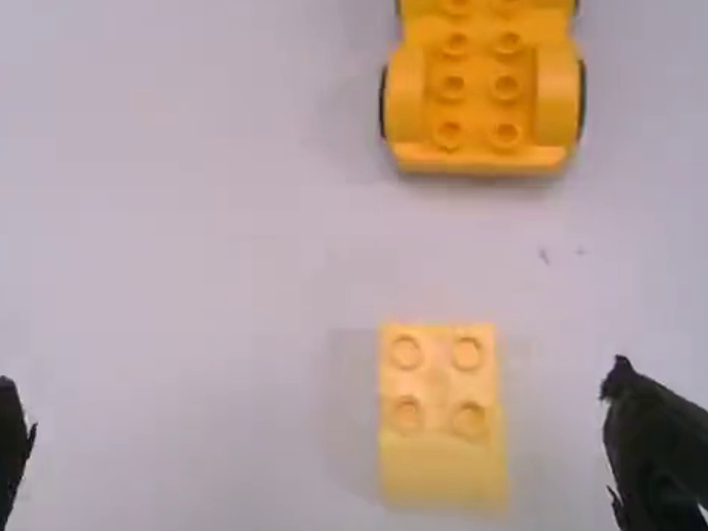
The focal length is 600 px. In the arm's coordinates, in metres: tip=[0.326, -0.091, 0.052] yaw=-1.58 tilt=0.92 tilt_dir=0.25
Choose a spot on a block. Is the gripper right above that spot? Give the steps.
Block: at (441, 417)
Where the gripper would land: (403, 426)
Gap right in the picture ≈ 0.010 m
Gap up in the picture ≈ 0.002 m
Picture right, in the arm's axes = (cos(yaw), sin(yaw)) = (cos(-1.58), sin(-1.58)) = (-0.009, -1.000)
Picture up, in the arm's axes = (-sin(yaw), cos(yaw)) = (1.000, -0.009)
Move = gap right * picture right + gap up * picture up = 0.010 * (-0.009, -1.000) + 0.002 * (1.000, -0.009) = (0.002, -0.010) m
Goal = tip + move = (0.326, -0.091) + (0.002, -0.010) = (0.328, -0.101) m
Length of the move = sqrt(0.002^2 + (-0.010)^2) = 0.010 m
Lined up (within 0.02 m)? 0.010 < 0.02, so yes
